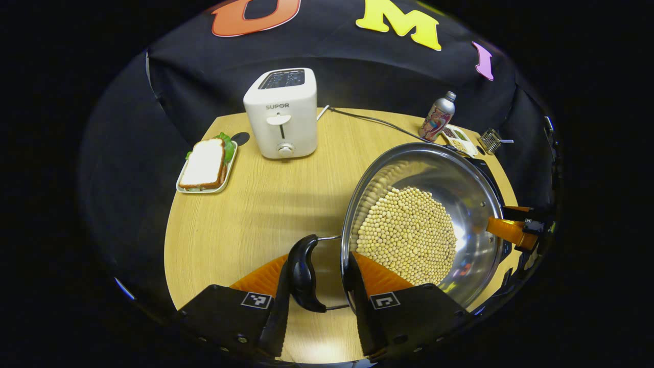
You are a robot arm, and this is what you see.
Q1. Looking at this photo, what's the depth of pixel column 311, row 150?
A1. Its depth is about 12.4 in.

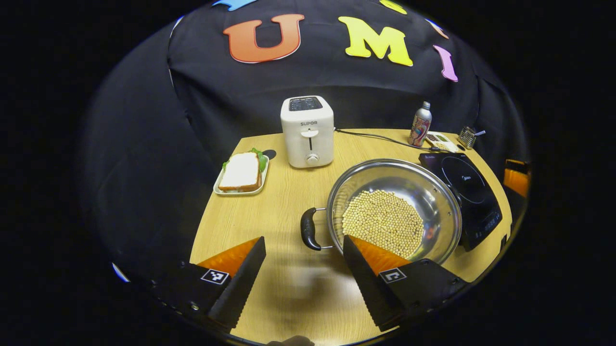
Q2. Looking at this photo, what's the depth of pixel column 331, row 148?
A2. Its depth is about 13.9 in.

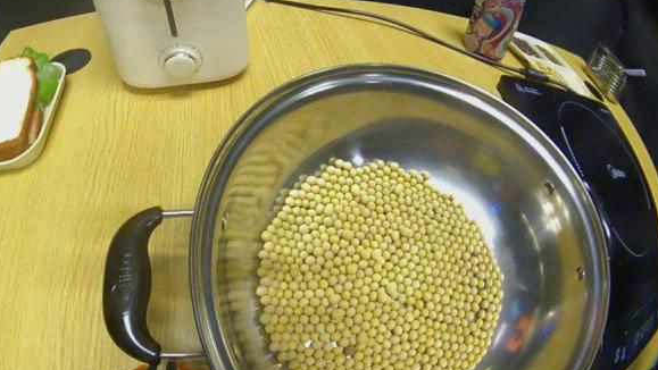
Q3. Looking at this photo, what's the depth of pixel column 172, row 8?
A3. Its depth is about 8.4 in.

